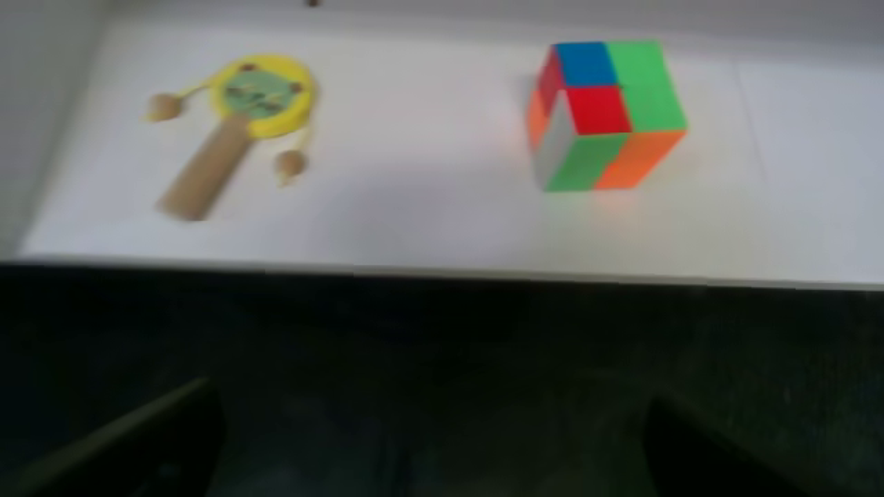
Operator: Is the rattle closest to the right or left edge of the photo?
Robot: Left
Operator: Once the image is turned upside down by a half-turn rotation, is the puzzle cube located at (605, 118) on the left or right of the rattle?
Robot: Left
